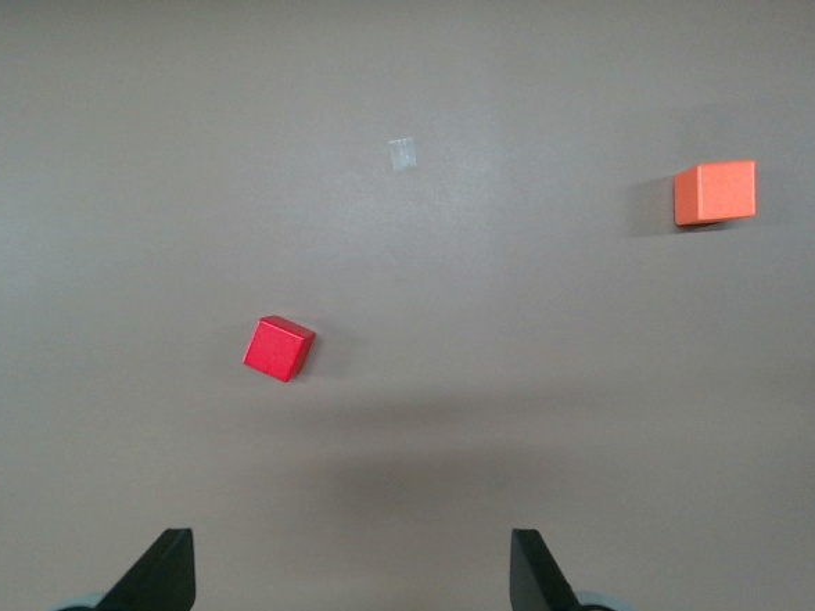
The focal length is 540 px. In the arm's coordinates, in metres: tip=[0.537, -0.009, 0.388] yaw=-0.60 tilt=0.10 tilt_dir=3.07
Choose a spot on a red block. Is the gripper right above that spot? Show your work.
Red block: at (280, 342)
Going straight down, the gripper lands at: (411, 345)
Gap right in the picture ≈ -0.122 m
Gap up in the picture ≈ 0.012 m
Picture right, in the arm's axes = (cos(yaw), sin(yaw)) = (cos(-0.60), sin(-0.60)) = (0.825, -0.565)
Picture up, in the arm's axes = (-sin(yaw), cos(yaw)) = (0.565, 0.825)
Move = gap right * picture right + gap up * picture up = -0.122 * (0.825, -0.565) + 0.012 * (0.565, 0.825) = (-0.094, 0.079) m
Goal = tip + move = (0.537, -0.009) + (-0.094, 0.079) = (0.443, 0.070) m
Length of the move = sqrt((-0.094)^2 + 0.079^2) = 0.123 m
Lined up (within 0.02 m)? 0.123 >= 0.02, so no
